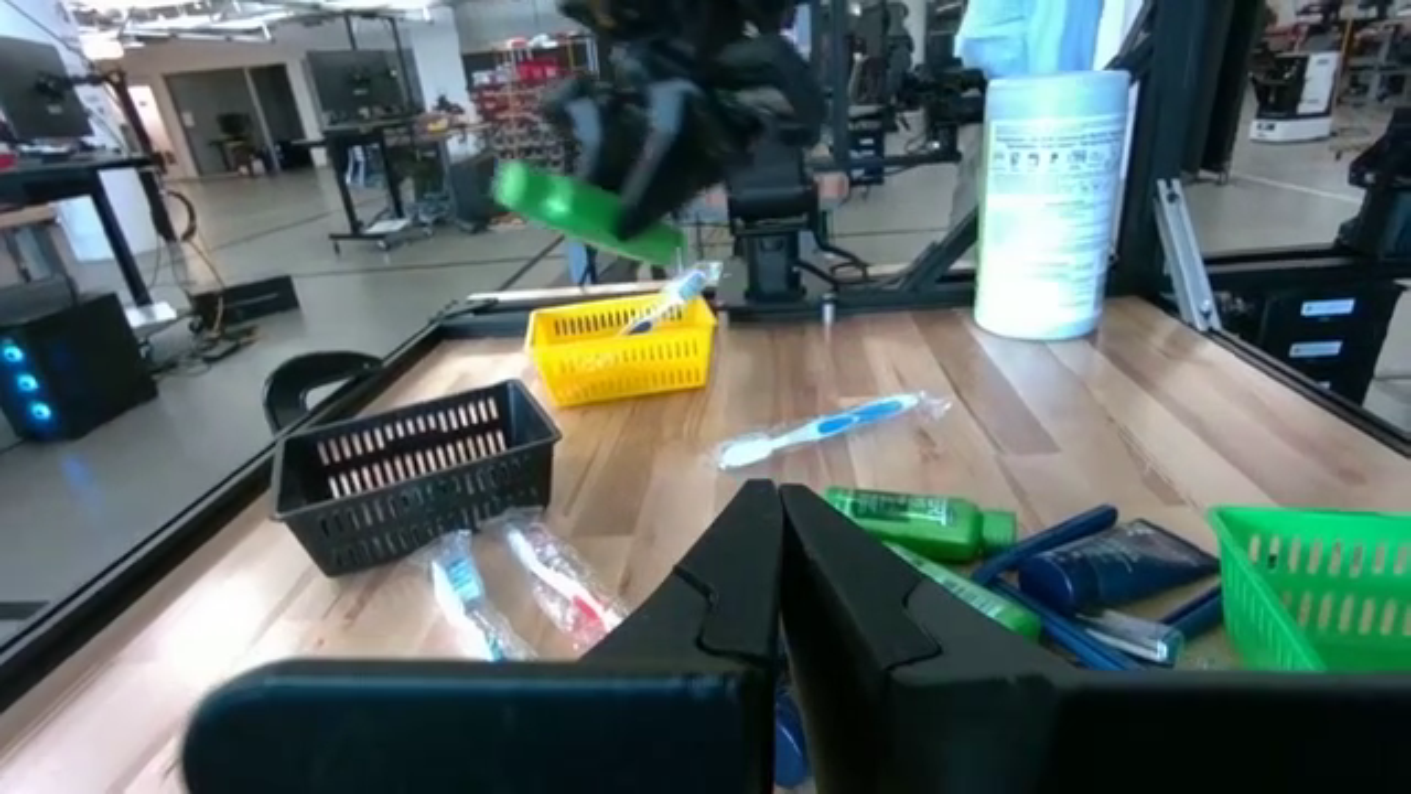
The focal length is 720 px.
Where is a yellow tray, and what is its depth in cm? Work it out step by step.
Position in the image: (600, 365)
Edges: (534, 360), (711, 335)
Size in the image = √((711 - 534)² + (360 - 335)²) = 179 px
Physical size ≈ 14.1 cm
Distance from the camera = focal length · physical size / size in the image = 720 · 14.1 / 179 = 56.7 cm
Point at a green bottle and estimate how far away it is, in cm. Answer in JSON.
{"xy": [942, 528], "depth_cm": 35.5}
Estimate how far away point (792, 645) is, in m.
0.088
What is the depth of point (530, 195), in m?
0.330
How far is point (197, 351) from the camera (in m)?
3.687
